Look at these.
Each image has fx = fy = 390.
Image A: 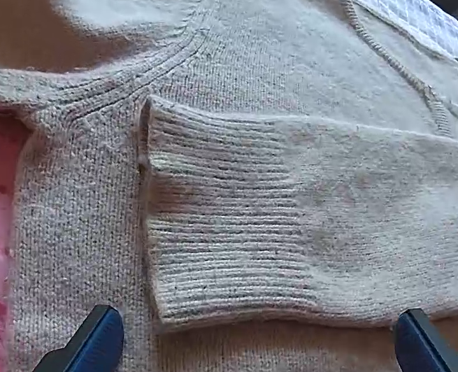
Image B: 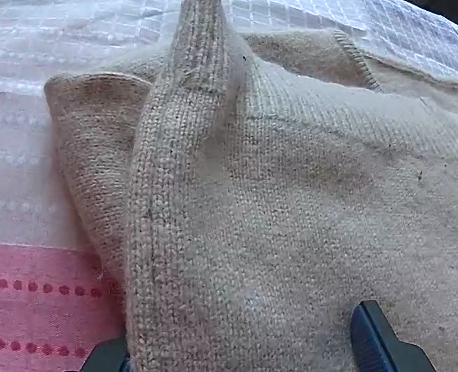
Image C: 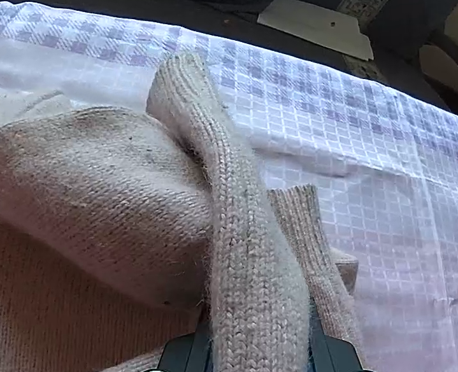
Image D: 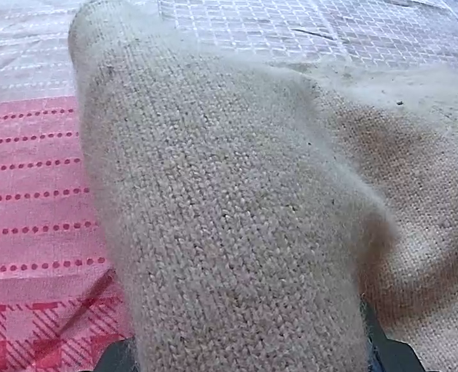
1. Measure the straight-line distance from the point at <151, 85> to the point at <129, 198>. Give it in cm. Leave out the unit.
3.4
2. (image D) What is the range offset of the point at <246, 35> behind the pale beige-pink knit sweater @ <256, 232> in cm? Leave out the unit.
20.8
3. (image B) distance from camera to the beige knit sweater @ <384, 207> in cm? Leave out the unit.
14.6
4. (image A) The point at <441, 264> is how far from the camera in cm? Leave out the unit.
18.7
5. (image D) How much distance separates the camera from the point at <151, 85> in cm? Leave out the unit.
10.8
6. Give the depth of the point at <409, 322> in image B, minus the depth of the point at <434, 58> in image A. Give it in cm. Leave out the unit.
-20.3
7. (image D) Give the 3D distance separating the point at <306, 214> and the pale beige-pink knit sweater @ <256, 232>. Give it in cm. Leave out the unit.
1.4
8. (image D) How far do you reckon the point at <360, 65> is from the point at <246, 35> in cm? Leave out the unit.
9.5
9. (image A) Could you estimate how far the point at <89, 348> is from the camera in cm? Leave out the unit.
9.0
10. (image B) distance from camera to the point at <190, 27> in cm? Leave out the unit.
14.1
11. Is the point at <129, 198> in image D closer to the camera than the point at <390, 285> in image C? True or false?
True.
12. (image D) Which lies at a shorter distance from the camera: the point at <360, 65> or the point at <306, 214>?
point at <306, 214>
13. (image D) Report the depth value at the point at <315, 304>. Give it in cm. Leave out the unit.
8.3
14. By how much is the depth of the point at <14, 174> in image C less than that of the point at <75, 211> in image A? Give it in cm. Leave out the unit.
2.3
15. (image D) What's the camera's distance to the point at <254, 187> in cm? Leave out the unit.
9.4
